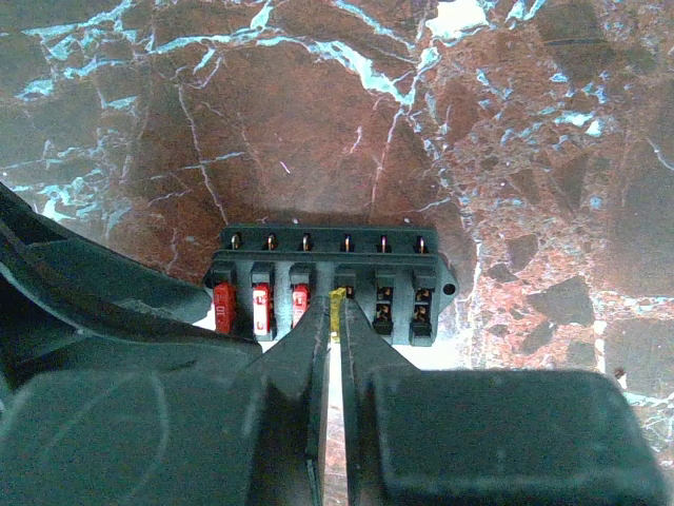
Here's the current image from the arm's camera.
### camera-to-point [433, 362] minus camera-to-point [256, 110] (centimeters)?
2.8

### does point [625, 18] sit further than 8 centimeters away from the lens
True or false?
True.

### For this image, determine the depth of point [435, 289]. Report lengths in centimeters.
16.4

### Point [170, 312] and point [433, 362]: distance (centimeters)?
12.2

### How far is point [170, 312] from where the picture was taken (centimeters)?
17.5

### please estimate depth for point [360, 138]
Report lengths in centimeters.
17.0

